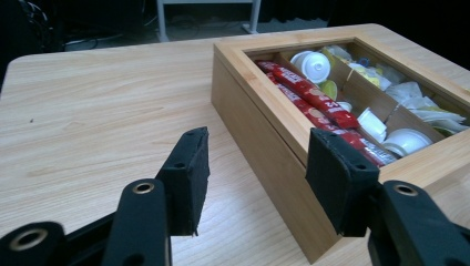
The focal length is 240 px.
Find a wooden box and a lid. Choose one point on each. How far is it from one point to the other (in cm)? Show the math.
Wooden box: pixel (268, 125), depth ≈ 21.0 cm
Lid: pixel (315, 63), depth ≈ 29.1 cm
Difference across the image ≈ 10.4 cm
Depth difference = 29.1 - 21.0 = 8.1 cm
Total distance = sqrt(difference across the image^2 + depth difference^2) = sqrt(10.4^2 + 8.1^2) = 13.2 cm
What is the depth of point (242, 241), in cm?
21.0
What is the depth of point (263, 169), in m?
0.24
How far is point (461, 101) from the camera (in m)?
0.24
